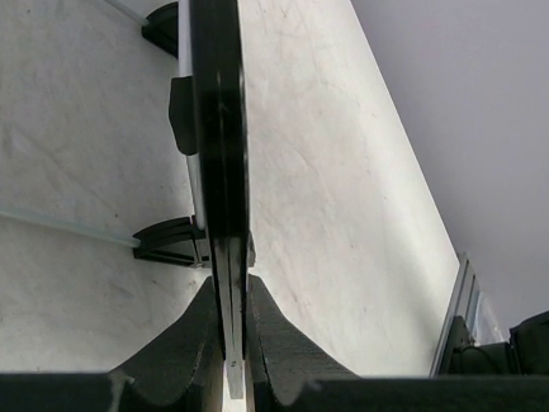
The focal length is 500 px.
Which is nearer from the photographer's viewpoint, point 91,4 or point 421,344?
point 91,4

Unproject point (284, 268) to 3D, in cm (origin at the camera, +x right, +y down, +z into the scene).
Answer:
(0.7, 4.5, 36.3)

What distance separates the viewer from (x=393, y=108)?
2.561 feet

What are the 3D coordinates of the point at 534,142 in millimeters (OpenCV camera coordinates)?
(391, -95, 779)

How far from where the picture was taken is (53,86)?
238 mm

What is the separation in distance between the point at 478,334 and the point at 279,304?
0.529 m

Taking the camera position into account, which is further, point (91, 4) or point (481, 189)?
point (481, 189)

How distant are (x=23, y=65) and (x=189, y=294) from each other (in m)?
0.141

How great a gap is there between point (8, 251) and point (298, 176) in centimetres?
27.4

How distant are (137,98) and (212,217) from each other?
0.748 ft

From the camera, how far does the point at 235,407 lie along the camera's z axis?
0.265 metres

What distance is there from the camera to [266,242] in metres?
0.354

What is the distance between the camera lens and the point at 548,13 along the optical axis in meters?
0.730

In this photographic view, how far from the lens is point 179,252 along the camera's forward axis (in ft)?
0.855

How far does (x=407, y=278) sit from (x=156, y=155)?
1.270 feet

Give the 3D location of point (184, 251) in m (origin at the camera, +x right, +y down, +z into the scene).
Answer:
(-0.048, 0.024, 0.261)

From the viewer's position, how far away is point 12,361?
6.93 inches

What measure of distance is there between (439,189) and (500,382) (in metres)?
0.856

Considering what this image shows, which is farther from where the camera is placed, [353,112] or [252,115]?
[353,112]

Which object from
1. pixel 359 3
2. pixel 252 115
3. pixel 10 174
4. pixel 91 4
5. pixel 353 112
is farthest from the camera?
pixel 359 3

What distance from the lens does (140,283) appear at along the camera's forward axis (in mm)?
242

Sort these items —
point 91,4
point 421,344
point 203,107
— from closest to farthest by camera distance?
point 203,107 → point 91,4 → point 421,344

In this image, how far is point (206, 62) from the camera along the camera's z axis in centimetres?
6.7
